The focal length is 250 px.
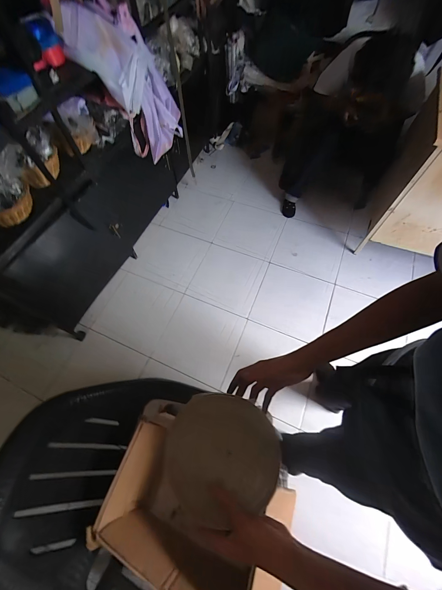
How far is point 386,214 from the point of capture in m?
1.24

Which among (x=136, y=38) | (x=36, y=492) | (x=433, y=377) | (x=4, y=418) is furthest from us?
(x=4, y=418)

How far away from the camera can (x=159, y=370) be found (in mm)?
1311

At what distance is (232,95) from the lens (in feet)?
5.54

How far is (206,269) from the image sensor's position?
1537mm

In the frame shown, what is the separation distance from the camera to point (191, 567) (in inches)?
25.46

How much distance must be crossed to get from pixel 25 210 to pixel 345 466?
1146mm

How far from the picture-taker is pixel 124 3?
81.4cm

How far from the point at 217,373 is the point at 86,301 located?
0.85 metres

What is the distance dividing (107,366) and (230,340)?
0.65m

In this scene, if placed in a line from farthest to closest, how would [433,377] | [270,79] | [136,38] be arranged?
[270,79]
[136,38]
[433,377]

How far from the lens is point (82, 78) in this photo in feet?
2.71

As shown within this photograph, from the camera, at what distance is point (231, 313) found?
55.68 inches

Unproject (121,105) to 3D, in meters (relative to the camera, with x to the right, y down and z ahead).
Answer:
(-0.402, -0.763, 0.955)

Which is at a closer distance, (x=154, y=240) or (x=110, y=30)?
(x=110, y=30)

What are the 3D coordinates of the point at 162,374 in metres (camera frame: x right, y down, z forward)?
(-0.304, 0.404, 1.301)

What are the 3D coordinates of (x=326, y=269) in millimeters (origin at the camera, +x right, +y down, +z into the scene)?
(638, -159, 1530)

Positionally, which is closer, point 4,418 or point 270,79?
point 4,418

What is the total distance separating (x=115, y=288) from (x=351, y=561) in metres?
1.59

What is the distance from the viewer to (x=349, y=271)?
59.60 inches

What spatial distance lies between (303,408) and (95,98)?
1580 millimetres

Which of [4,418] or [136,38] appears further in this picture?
[4,418]

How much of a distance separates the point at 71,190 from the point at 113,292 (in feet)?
2.15
